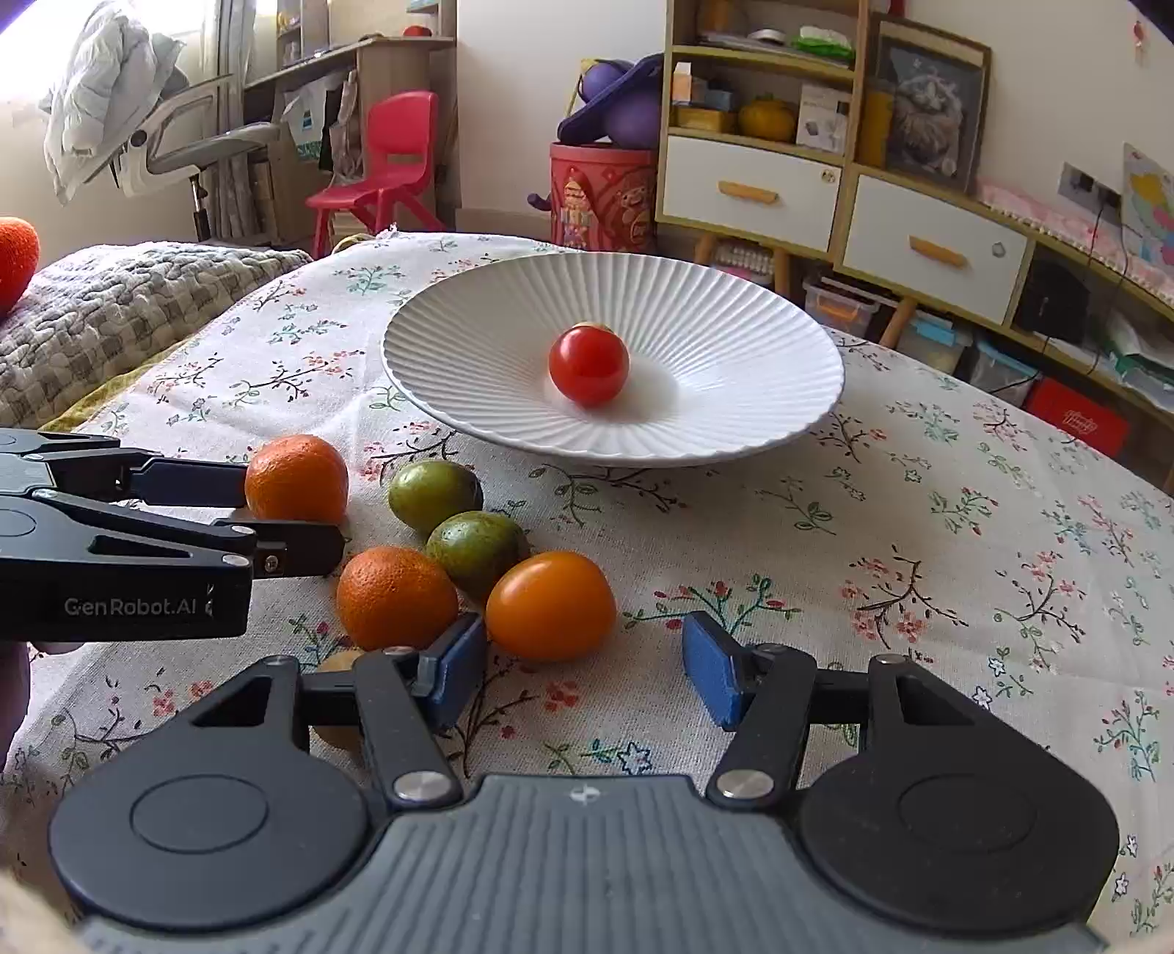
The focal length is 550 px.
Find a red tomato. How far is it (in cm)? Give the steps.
Pixel: (589, 365)
Endpoints: (556, 340), (621, 389)
Apparent span = √((621 - 556)² + (389 - 340)²) = 81 px
True span ≈ 3.7 cm
Distance = focal length · true span / apparent span = 550 · 3.7 / 81 = 25.1 cm
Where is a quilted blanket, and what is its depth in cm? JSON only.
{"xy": [133, 301], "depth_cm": 29.7}
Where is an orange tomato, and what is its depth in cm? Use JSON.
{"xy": [551, 606], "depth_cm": 14.6}
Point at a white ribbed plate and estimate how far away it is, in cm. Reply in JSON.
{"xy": [734, 323], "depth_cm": 27.8}
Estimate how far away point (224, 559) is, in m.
0.107
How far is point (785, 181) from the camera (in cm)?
86.8
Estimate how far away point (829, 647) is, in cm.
15.9
